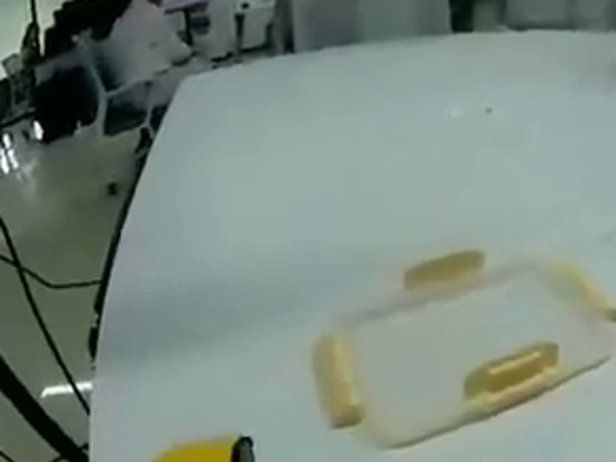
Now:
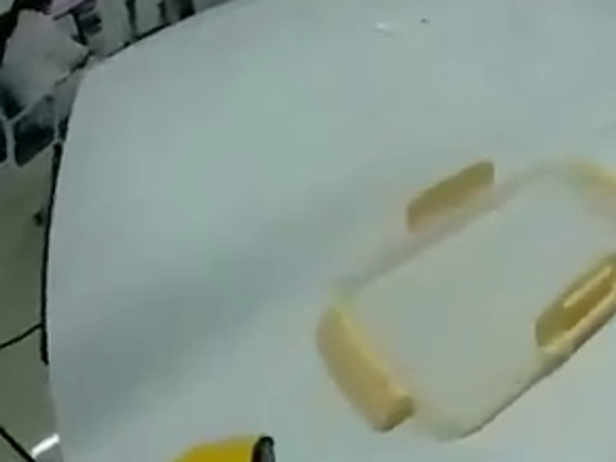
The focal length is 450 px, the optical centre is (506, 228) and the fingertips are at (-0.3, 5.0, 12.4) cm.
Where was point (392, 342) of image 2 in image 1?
[365, 370]
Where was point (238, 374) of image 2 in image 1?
[246, 366]
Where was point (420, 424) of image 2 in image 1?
[363, 431]
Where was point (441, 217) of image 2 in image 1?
[432, 285]
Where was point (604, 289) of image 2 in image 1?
[532, 369]
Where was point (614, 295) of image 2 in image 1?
[545, 376]
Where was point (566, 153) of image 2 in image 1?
[555, 255]
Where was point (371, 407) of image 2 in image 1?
[333, 412]
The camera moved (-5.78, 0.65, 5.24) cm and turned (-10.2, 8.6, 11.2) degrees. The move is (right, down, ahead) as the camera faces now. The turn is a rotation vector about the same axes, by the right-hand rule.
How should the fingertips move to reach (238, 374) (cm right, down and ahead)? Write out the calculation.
In image 1: (246, 366)
Lens distortion: large, but it mostly cancels out here
With the camera's turn undone = (246, 366) rotated by (10.2, -8.6, -11.2) degrees = (190, 348)
Shift in x = 190 - 238 = -48 px
Pixels from centre = 190 - 506 = -316 px
Depth = (focal length * move right - pixels from centre * move ahead) / shift = (450 * (-5.78) - (-316) * 5.24) / (-48) = (-2601 - (-1655.84)) / (-48) = -945.16 / (-48) = 19.7 cm
Right of the camera ~ -14.2 cm
Down from the camera ~ 7.6 cm
From the fingertips = (right, down, depth) - fingertips = (-14.2, 7.6, 19.7) - (-0.3, 5.0, 12.4) = (-13.9, 2.6, 7.3) cm
Between the fingers? no
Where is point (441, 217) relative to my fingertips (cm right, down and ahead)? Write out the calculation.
In image 1: (432, 285)
Lens distortion: small
With the camera's turn undone = (432, 285) rotated by (10.2, -8.6, -11.2) degrees = (367, 226)
Shift in x = 367 - 441 = -74 px
Pixels from centre = 367 - 506 = -139 px
Depth = (focal length * move right - pixels from centre * move ahead) / shift = (450 * (-5.78) - (-139) * 5.24) / (-74) = (-2601 - (-728.36)) / (-74) = -1872.64 / (-74) = 25.3 cm
Right of the camera = (x - centre x) * depth / focal length = (441 - 506) * 25.3 / 450 = -3.7 cm
Down from the camera = (y - centre y) * depth / focal length = (217 - 228) * 25.3 / 450 = -0.6 cm
From the fingertips = (right, down, depth) - fingertips = (-3.7, -0.6, 25.3) - (-0.3, 5.0, 12.4) = (-3.4, -5.6, 12.9) cm
Between the fingers? no
